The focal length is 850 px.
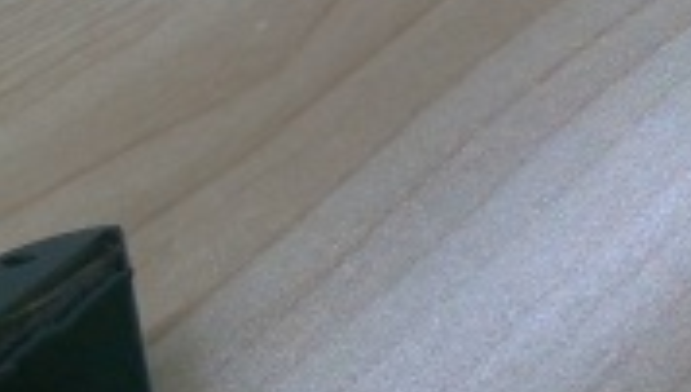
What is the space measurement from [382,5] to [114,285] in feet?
0.20

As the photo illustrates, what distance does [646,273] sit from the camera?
101 millimetres

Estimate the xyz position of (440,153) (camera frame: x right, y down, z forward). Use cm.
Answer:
(1.3, -0.6, 11.3)

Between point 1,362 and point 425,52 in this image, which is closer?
point 1,362

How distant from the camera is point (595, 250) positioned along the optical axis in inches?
4.08

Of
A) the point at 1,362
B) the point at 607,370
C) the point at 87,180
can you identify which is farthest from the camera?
the point at 87,180

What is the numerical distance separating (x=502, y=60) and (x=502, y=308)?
0.121 ft

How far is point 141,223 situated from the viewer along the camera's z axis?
11.5 cm

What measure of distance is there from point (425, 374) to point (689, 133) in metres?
0.05

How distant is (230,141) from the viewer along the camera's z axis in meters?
0.12

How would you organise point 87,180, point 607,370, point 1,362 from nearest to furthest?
1. point 1,362
2. point 607,370
3. point 87,180

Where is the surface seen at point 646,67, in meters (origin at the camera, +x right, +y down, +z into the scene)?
(0.042, -0.018, 0.115)

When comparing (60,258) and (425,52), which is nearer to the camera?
(60,258)

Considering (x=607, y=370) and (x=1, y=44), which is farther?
(x=1, y=44)

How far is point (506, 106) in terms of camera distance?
4.53 inches

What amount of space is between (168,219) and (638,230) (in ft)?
0.20

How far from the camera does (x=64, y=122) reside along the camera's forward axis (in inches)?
4.86

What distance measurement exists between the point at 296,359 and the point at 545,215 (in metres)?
0.04

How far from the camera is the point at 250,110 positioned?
0.395 ft

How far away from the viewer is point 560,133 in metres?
0.11

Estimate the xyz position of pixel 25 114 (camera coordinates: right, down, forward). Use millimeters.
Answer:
(-42, -10, 125)

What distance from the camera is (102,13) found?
5.17 inches
